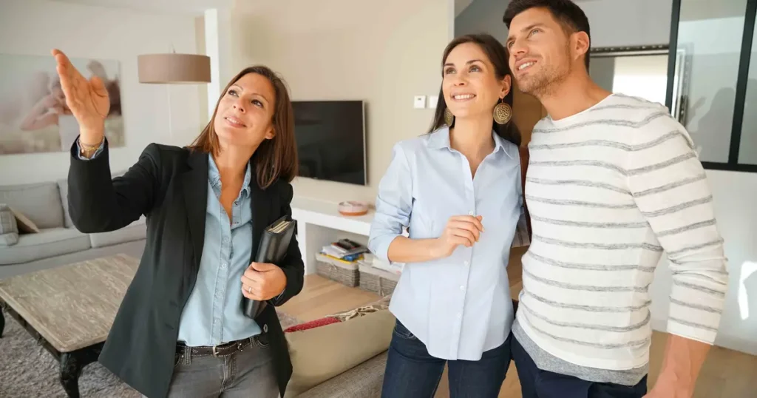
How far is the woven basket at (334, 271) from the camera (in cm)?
432.0
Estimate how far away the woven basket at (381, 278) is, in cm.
405.9
